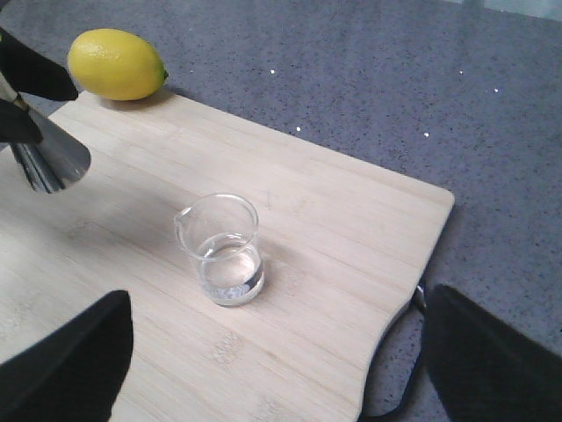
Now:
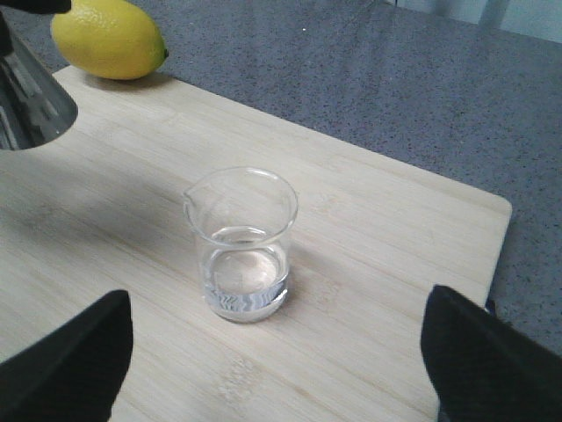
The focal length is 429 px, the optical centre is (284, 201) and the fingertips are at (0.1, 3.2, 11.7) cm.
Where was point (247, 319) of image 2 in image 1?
[233, 303]
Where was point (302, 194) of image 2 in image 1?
[280, 198]
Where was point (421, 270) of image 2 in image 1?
[370, 258]
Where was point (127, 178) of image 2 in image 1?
[140, 191]
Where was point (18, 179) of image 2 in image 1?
[59, 199]
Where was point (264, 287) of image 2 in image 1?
[245, 279]
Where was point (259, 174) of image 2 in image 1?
[229, 197]
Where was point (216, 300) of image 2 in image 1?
[209, 290]
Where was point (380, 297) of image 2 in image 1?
[335, 282]
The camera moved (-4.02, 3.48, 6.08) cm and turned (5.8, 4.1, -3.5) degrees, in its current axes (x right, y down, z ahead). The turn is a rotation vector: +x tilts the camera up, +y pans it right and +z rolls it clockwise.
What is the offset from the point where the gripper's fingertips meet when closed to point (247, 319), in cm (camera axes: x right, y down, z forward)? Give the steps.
Match in image 1: (233, 303)
Lens distortion: small
Corrected for the turn = (233, 303) rotated by (-5.8, -4.1, 3.5) degrees = (192, 347)
Disparity in x = 192 − 247 = -55 px
Pixels from centre = 192 − 284 = -92 px
Depth = (focal length × move right − pixels from centre × move ahead) ÷ disparity = (429 × (-4.02) − (-92) × 6.08) ÷ (-55) = (-1724.58 − (-559.36)) ÷ (-55) = -1165.22 ÷ (-55) = 21.2 cm
Right of the camera = (x − centre x) × depth ÷ focal length = (247 − 284) × 21.2 ÷ 429 = -1.8 cm
Down from the camera = (y − centre y) × depth ÷ focal length = (319 − 201) × 21.2 ÷ 429 = 5.8 cm
Offset = (right, down, depth) − fingertips = (-1.8, 5.8, 21.2) − (0.1, 3.2, 11.7) = (-1.9, 2.6, 9.5) cm
Between the fingers? no
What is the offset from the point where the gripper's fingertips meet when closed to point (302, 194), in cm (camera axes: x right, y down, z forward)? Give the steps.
Match in image 1: (280, 198)
Lens distortion: small
Corrected for the turn = (280, 198) rotated by (-5.8, -4.1, 3.5) degrees = (248, 240)
Disparity in x = 248 − 302 = -54 px
Pixels from centre = 248 − 284 = -36 px
Depth = (focal length × move right − pixels from centre × move ahead) ÷ disparity = (429 × (-4.02) − (-36) × 6.08) ÷ (-54) = (-1724.58 − (-218.88)) ÷ (-54) = -1505.7 ÷ (-54) = 27.9 cm
Right of the camera = (x − centre x) × depth ÷ focal length = (302 − 284) × 27.9 ÷ 429 = 1.2 cm
Down from the camera = (y − centre y) × depth ÷ focal length = (194 − 201) × 27.9 ÷ 429 = -0.5 cm
Offset = (right, down, depth) − fingertips = (1.2, -0.5, 27.9) − (0.1, 3.2, 11.7) = (1.1, -3.7, 16.2) cm
Between the fingers? no
